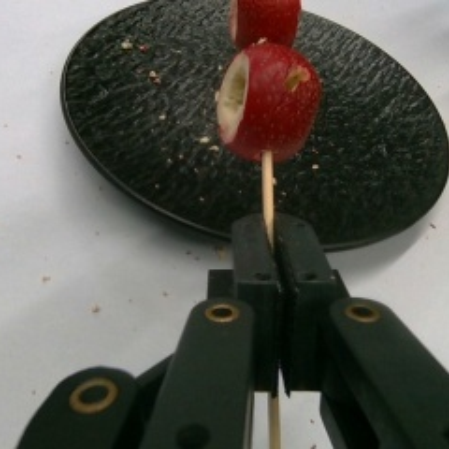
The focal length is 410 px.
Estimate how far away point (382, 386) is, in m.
0.054
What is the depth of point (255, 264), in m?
0.085
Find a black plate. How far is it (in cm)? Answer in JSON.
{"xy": [360, 184], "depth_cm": 20.3}
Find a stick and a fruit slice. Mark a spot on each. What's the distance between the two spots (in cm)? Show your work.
Stick: at (274, 414), depth ~ 8.9 cm
Fruit slice: at (272, 88), depth ~ 9.6 cm
Gap across the image ~ 7.4 cm
Depth gap = 9.6 - 8.9 = 0.7 cm
Distance = sqrt(gap across the image**2 + depth gap**2) = sqrt(7.4**2 + 0.7**2) = 7.4 cm
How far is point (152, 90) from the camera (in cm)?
22.1
